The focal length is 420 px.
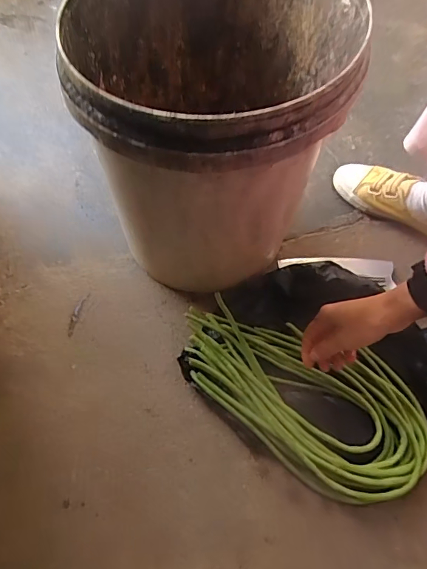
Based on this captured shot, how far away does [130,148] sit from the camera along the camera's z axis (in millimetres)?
382

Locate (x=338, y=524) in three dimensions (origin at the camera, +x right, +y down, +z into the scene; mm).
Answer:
(152, 298, 558)

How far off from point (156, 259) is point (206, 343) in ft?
0.46

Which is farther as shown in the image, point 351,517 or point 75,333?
point 75,333

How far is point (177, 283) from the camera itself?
0.66 meters

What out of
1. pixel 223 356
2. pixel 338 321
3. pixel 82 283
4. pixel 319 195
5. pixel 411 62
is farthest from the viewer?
pixel 411 62

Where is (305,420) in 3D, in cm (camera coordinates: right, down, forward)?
(11.8, 17.7, 58.0)

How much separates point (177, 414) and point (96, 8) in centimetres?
55.2

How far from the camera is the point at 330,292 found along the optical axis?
0.63 metres

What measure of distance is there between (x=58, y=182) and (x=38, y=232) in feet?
0.42

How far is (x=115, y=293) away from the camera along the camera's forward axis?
69.7 centimetres

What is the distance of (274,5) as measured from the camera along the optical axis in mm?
563

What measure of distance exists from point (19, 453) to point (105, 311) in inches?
9.37

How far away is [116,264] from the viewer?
2.383ft

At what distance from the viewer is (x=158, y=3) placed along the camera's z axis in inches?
21.66

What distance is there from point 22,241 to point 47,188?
13.7 centimetres

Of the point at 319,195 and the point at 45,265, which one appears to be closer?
the point at 45,265

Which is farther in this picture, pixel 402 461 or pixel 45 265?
pixel 45 265

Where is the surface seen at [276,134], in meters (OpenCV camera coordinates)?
(0.053, -0.132, 0.372)

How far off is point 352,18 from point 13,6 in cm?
138.5

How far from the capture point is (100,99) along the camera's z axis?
37.0 cm

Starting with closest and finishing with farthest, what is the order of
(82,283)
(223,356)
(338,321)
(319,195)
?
1. (338,321)
2. (223,356)
3. (82,283)
4. (319,195)

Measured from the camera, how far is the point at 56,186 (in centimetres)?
83.4
